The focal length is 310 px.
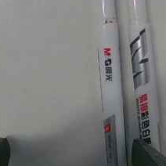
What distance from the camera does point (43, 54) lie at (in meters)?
0.144

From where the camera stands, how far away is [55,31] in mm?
143

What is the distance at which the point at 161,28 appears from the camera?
14.7 cm

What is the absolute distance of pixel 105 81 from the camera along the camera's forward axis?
145 mm

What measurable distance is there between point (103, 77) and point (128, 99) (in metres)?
0.017

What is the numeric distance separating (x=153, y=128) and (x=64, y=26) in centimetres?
6.5

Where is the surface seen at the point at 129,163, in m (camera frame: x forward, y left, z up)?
(0.152, -0.024, -0.041)

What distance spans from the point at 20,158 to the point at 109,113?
0.050m

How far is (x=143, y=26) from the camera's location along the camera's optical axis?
0.472ft

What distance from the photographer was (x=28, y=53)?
0.470 feet

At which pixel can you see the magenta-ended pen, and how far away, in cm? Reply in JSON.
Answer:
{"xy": [111, 106], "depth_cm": 14.7}

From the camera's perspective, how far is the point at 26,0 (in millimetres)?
140

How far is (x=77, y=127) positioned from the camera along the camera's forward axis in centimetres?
15.0

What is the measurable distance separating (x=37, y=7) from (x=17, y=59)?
25 mm

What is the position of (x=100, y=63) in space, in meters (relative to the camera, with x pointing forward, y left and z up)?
(0.145, -0.008, 0.009)
